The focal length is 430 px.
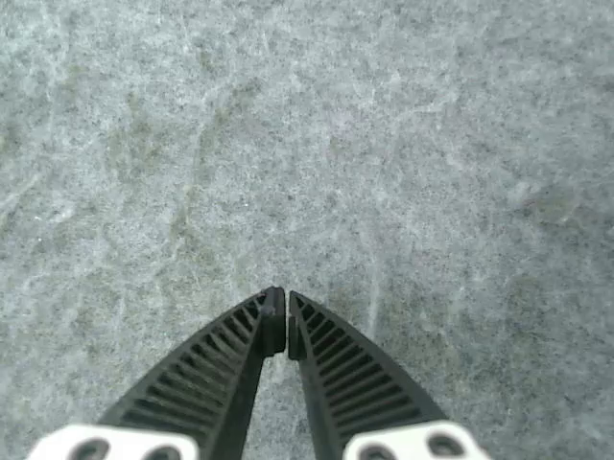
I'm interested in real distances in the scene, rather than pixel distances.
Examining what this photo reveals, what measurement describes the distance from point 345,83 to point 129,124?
0.084 meters

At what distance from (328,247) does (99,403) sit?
3.50 inches

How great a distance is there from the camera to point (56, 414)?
0.450ft

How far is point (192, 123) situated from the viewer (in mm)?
165

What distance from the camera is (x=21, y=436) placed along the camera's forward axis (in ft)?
0.445

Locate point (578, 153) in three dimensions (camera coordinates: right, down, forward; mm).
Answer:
(94, -28, 157)

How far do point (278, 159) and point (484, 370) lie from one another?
10.0 centimetres

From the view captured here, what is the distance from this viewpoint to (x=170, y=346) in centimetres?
14.2

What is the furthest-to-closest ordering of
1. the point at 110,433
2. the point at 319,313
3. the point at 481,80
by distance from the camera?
the point at 481,80 → the point at 319,313 → the point at 110,433

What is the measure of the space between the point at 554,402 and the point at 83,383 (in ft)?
0.488

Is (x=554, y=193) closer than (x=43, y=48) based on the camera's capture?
Yes

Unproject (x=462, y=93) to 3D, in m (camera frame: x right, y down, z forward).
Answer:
(0.056, -0.052, 0.165)

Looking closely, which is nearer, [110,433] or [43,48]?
[110,433]

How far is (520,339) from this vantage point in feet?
0.459

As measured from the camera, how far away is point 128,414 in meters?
0.080

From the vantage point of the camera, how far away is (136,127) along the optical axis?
0.165m

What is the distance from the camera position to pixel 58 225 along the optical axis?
15.5cm

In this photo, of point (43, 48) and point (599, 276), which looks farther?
point (43, 48)

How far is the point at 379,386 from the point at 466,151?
0.099 m

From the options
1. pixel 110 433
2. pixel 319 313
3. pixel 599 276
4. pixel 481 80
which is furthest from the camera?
pixel 481 80

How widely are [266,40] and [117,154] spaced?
73 millimetres

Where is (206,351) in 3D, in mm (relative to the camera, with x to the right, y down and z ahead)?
(-25, 28, 100)

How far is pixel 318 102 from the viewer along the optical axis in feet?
0.544
